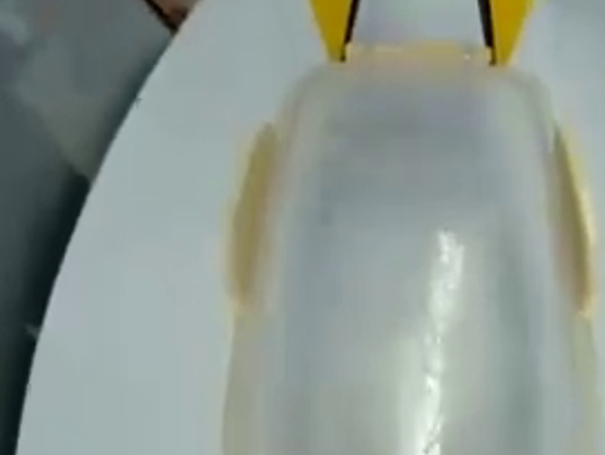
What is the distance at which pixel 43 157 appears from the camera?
1.045 ft

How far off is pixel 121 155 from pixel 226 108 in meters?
0.081

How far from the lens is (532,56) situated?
1.039ft

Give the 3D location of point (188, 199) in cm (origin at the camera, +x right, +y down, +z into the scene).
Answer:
(-7.0, -1.9, 28.6)

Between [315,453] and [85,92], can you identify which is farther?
[85,92]

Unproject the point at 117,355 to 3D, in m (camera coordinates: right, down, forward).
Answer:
(-0.104, 0.064, 0.239)

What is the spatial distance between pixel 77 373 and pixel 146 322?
0.172ft

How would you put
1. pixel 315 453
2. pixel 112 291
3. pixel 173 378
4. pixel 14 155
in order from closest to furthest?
pixel 315 453, pixel 173 378, pixel 112 291, pixel 14 155

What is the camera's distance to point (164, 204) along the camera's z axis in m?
0.289

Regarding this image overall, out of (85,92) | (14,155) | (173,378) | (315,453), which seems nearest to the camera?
(315,453)

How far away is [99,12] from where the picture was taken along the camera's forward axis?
1.144ft

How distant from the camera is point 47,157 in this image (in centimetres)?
32.2

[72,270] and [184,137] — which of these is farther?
[184,137]

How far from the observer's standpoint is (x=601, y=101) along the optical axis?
0.284m

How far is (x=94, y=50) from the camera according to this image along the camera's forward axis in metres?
0.351

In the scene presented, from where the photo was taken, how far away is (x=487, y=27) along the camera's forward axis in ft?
0.589

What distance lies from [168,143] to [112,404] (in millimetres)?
174

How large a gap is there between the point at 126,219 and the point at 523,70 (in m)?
0.290

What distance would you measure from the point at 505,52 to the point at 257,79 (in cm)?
20.0

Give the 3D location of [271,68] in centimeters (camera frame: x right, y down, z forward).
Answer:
(-2.7, -12.1, 34.4)

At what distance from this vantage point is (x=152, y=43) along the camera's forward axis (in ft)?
1.291

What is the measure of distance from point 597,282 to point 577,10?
0.293 meters

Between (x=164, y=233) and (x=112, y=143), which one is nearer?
(x=164, y=233)
